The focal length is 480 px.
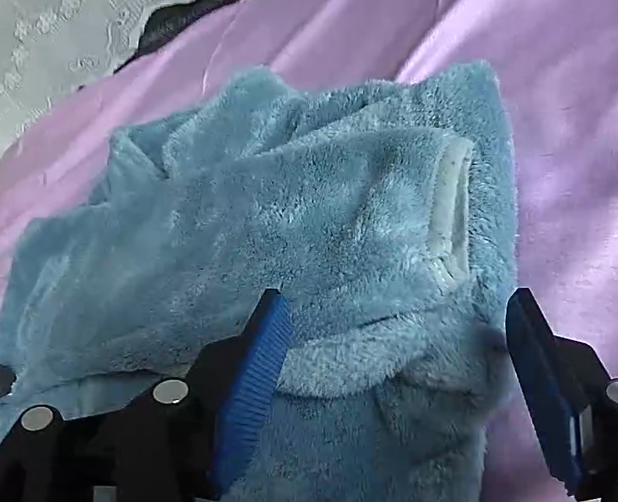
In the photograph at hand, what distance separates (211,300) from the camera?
177mm

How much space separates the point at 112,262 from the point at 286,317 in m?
0.150

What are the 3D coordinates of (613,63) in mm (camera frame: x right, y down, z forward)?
(138, -84, 174)

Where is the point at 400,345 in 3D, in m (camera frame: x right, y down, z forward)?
(0.025, 0.027, 0.133)

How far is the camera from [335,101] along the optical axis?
24.4 centimetres

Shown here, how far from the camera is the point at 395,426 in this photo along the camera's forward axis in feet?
0.412

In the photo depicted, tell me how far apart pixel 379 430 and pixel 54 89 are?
886mm

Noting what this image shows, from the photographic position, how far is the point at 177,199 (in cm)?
23.5

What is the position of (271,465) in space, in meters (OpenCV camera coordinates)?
(-0.014, 0.066, 0.137)

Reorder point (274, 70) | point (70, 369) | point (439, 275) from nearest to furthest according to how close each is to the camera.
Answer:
point (439, 275) → point (70, 369) → point (274, 70)

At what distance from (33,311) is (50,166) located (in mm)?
323

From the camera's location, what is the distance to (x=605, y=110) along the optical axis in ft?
0.542

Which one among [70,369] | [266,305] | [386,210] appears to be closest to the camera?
[266,305]

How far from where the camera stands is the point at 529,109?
7.51 inches

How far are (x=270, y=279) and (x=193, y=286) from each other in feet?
0.127

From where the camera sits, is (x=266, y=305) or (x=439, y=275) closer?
(x=266, y=305)

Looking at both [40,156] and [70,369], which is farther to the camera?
[40,156]

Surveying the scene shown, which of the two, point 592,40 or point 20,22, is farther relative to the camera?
point 20,22

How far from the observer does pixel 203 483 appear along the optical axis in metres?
0.072

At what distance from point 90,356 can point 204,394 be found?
0.150 meters

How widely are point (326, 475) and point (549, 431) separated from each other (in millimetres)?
70

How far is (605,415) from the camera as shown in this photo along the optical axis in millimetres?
67

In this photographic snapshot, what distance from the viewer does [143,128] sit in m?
0.354
